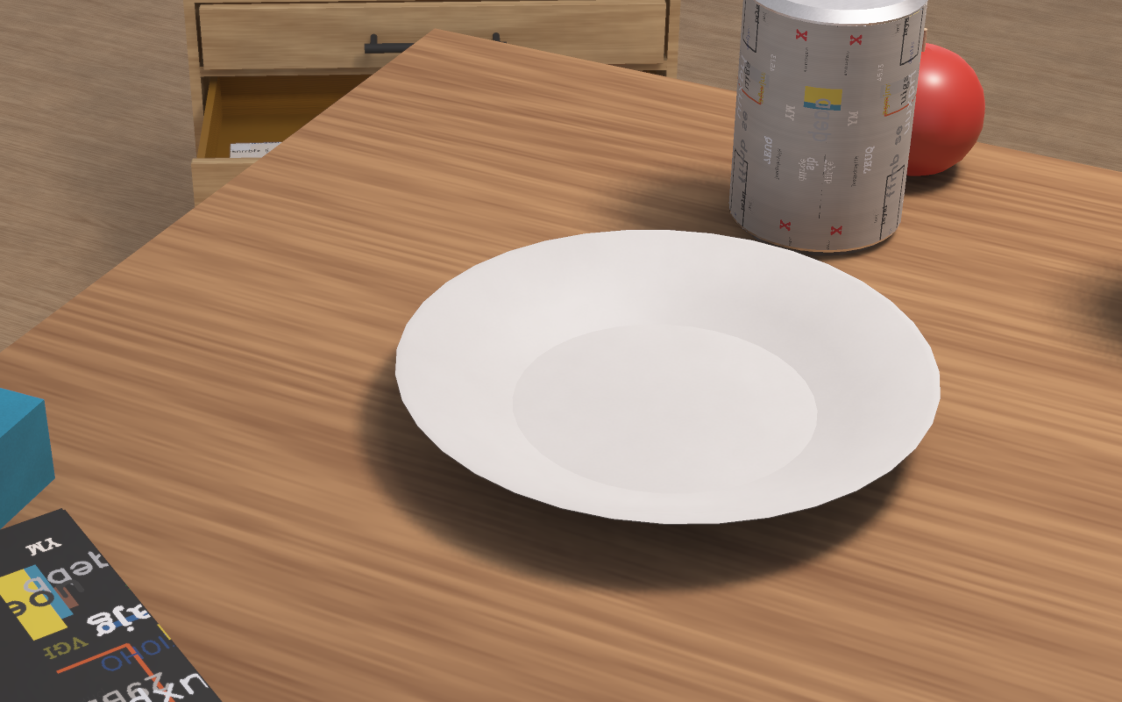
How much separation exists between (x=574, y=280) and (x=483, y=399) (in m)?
0.085

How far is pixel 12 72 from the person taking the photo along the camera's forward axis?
3.079 m

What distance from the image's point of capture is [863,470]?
27.07 inches

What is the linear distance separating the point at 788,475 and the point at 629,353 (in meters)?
0.098

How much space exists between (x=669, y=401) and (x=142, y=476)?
19.2 centimetres

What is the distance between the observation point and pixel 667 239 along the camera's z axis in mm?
819

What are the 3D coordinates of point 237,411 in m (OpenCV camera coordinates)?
(-0.119, 0.022, 0.747)

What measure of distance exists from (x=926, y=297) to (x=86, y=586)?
0.364 metres

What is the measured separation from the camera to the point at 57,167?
2818 millimetres

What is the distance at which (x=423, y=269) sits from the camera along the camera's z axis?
2.748ft

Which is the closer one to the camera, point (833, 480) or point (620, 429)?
point (833, 480)

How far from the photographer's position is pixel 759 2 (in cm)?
81.0

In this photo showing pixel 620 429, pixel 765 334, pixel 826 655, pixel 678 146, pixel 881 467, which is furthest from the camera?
pixel 678 146

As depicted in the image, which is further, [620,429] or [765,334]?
[765,334]

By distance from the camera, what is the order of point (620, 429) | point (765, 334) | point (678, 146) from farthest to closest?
point (678, 146) > point (765, 334) > point (620, 429)

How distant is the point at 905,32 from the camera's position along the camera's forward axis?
806 millimetres

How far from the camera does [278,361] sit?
2.546 ft

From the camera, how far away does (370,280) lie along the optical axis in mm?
830

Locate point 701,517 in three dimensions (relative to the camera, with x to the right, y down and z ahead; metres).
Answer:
(0.046, 0.054, 0.660)

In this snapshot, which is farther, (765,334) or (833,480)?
(765,334)

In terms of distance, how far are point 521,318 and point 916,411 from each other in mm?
160

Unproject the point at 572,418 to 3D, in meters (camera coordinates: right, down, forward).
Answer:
(0.004, 0.024, 0.740)

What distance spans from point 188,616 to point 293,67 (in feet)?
5.415
